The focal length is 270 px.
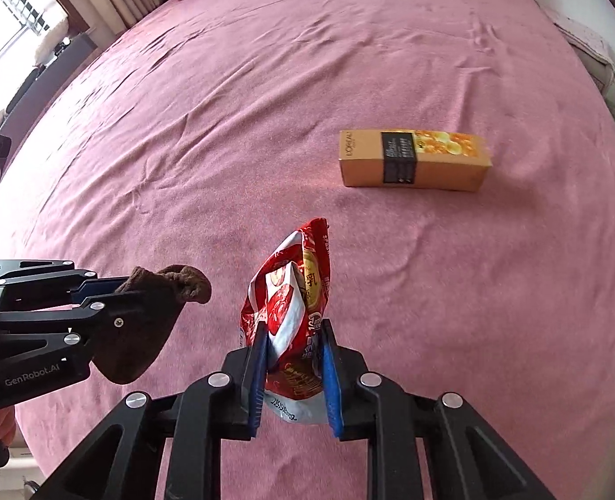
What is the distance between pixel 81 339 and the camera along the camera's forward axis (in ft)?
0.246

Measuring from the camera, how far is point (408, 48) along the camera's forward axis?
11.83 inches

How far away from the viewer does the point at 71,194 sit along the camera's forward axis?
0.333 m

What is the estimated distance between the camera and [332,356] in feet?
0.298

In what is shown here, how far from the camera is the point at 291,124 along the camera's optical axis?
0.273 meters

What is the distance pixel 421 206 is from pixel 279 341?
16.8cm

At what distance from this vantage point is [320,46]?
0.331 meters

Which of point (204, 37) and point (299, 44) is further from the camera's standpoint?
point (204, 37)

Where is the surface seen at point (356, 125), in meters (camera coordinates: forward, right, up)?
(0.256, 0.051, 0.127)

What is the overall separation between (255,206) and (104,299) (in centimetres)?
16.2

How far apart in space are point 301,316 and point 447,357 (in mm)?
132

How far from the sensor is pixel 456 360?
0.542 ft

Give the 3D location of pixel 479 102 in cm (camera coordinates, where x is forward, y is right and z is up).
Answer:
(24.1, 20.7, 17.6)

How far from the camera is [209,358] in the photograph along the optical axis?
20.0 centimetres

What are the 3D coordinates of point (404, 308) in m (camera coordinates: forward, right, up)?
(0.187, 0.071, -0.042)

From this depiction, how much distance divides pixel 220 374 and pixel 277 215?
0.173 metres

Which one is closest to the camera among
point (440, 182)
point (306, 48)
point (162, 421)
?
point (162, 421)

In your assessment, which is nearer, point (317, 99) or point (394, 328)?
point (394, 328)

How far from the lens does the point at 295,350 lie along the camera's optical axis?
0.100 meters

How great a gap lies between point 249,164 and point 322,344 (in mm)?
213

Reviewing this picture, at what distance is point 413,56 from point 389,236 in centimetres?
28.7

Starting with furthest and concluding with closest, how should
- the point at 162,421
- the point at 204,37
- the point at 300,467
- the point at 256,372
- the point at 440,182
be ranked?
the point at 204,37 → the point at 440,182 → the point at 300,467 → the point at 256,372 → the point at 162,421
